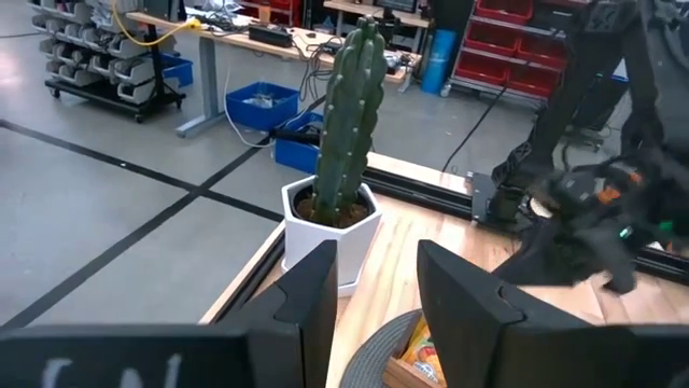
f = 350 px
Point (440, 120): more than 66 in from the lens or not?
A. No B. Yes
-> B
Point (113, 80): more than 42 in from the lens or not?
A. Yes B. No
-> A
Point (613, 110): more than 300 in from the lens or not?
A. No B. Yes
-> A
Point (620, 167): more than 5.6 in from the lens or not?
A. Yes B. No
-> A
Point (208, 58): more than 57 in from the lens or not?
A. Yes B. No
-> A
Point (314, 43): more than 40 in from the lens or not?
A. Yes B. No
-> A
